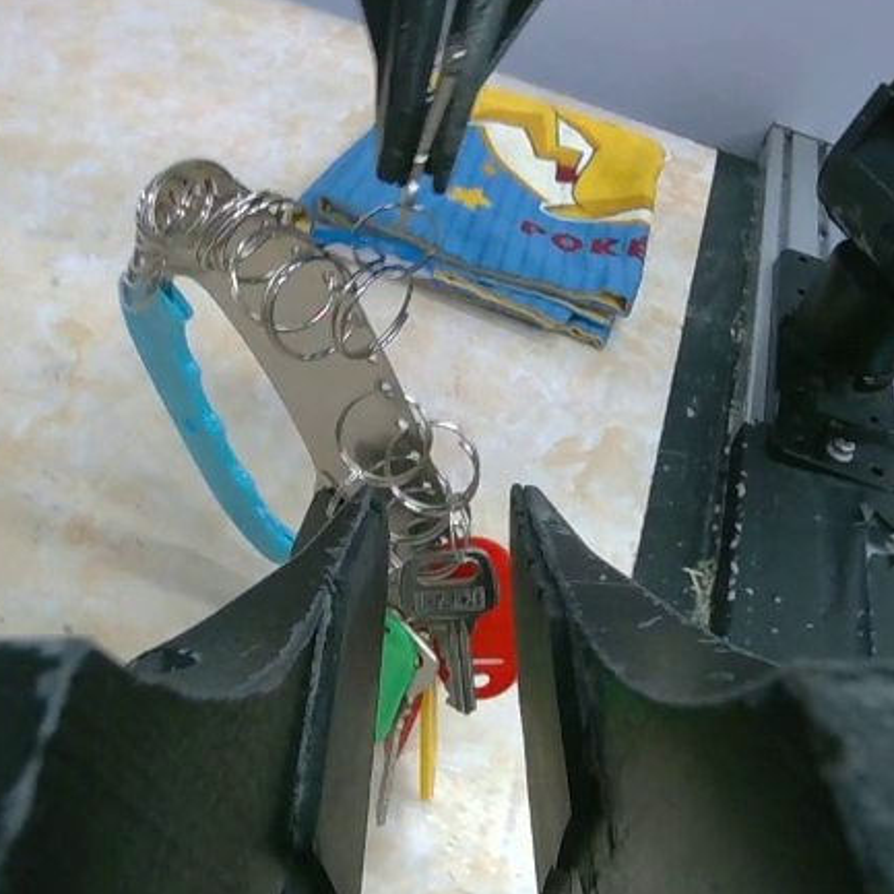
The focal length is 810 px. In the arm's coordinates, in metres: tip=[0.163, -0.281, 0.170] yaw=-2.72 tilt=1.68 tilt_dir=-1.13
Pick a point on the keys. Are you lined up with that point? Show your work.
Keys: at (459, 601)
Spot straight below the gripper: (377, 814)
Error right in the image ≈ 0.010 m
Error up in the image ≈ 0.012 m
Image right, in the arm's axes = (cos(yaw), sin(yaw)) = (cos(-2.72), sin(-2.72)) = (-0.912, -0.409)
Image up, in the arm's axes = (-sin(yaw), cos(yaw)) = (0.409, -0.912)
Move = error right × image right + error up × image up = 0.010 × (-0.912, -0.409) + 0.012 × (0.409, -0.912) = (-0.004, -0.015) m
Target = tip + move = (0.163, -0.281) + (-0.004, -0.015) = (0.159, -0.296) m
Distance to move = √((-0.004)² + (-0.015)²) = 0.016 m
Lined up (within 0.02 m)? 0.016 < 0.02, so yes
